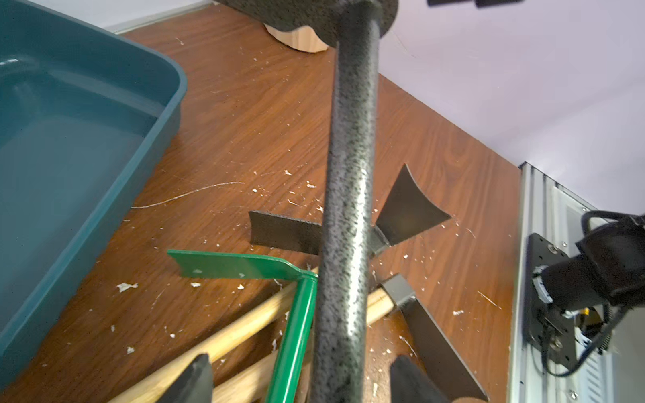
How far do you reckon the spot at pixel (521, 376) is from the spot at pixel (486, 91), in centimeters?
about 46.7cm
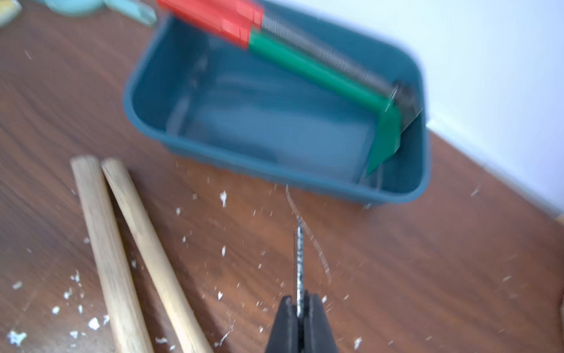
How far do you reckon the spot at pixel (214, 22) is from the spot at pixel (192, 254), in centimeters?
about 26.9cm
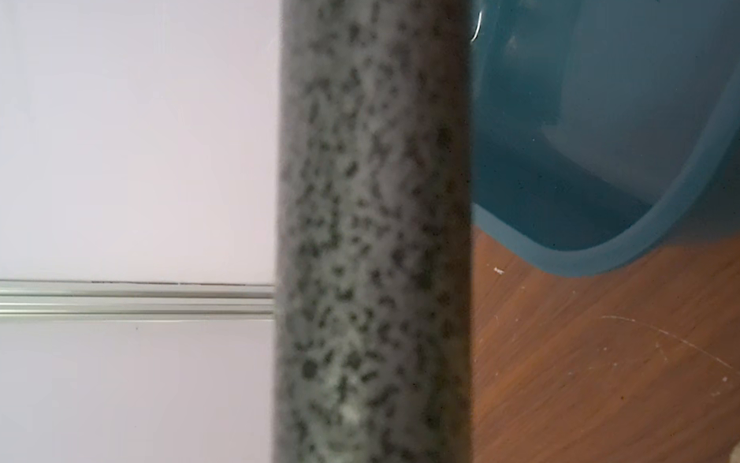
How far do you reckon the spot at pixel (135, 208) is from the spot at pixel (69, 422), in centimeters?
about 20.6cm
